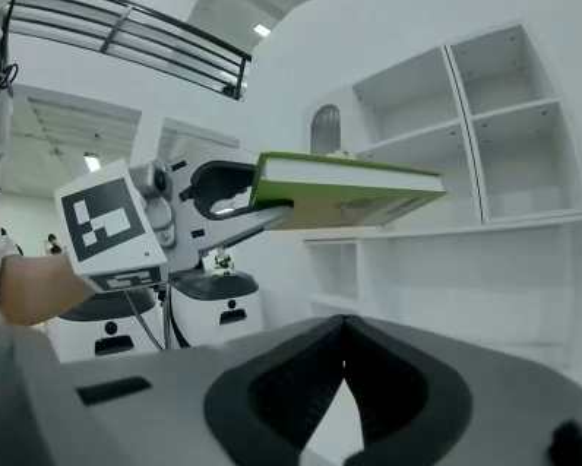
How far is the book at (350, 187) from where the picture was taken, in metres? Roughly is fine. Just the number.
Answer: 0.20
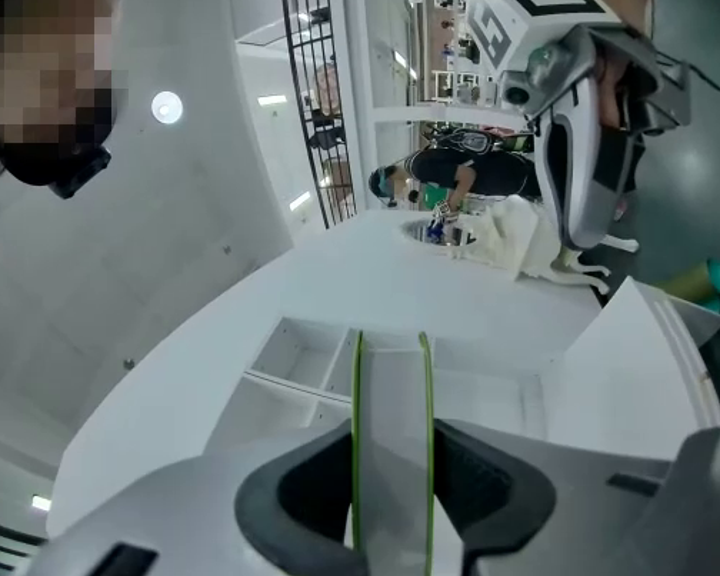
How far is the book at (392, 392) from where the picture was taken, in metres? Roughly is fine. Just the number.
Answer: 0.08
